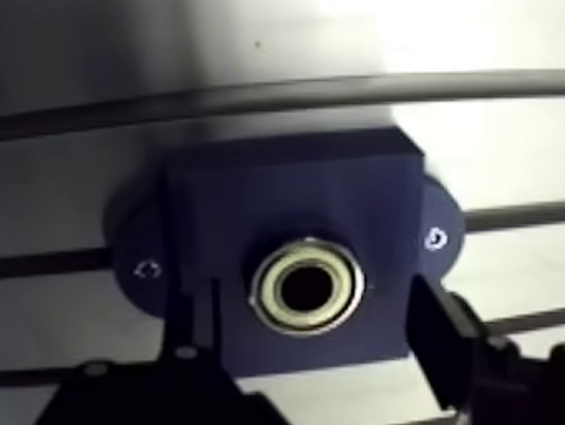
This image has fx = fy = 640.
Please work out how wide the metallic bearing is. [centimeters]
Approximately 3.3cm.
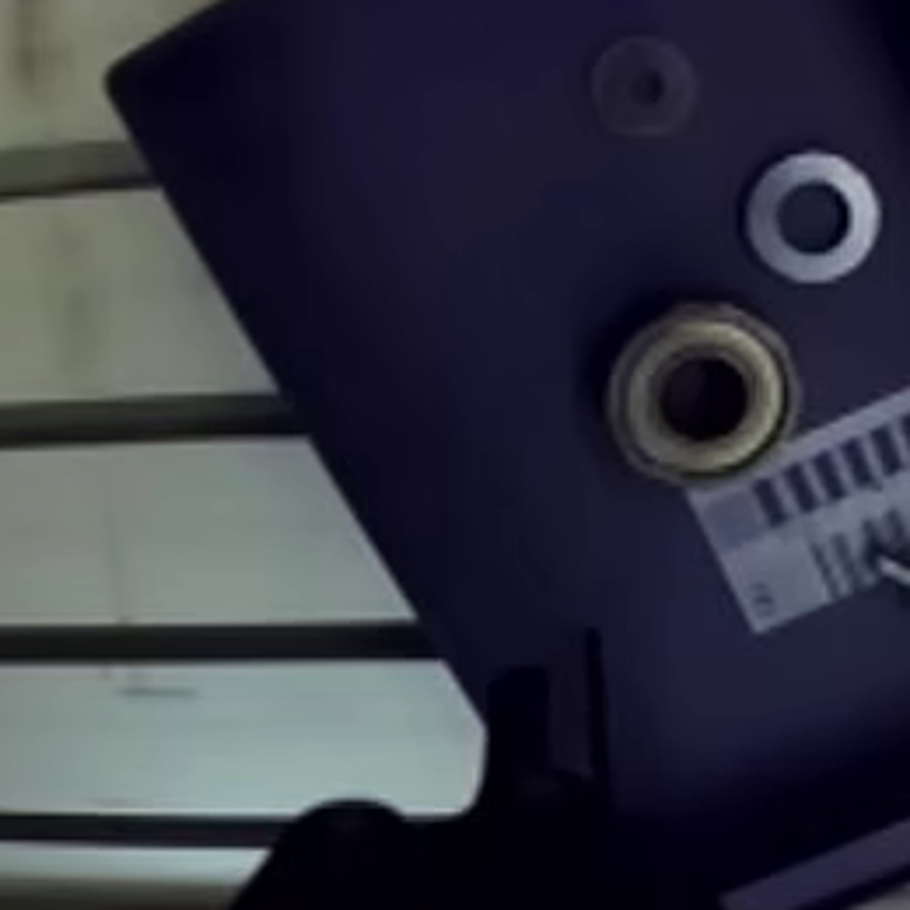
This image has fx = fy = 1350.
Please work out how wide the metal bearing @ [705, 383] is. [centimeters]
Approximately 3.3cm.
